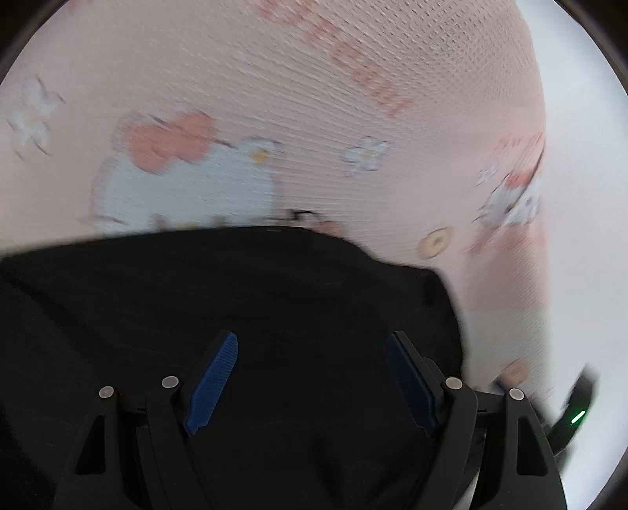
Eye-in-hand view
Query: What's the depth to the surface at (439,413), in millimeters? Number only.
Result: 60
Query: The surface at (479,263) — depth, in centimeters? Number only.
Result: 41.7
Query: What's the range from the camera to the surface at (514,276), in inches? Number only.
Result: 14.1
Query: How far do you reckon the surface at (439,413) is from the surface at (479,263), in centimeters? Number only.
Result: 47.4
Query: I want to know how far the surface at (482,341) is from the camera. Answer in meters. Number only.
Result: 0.407
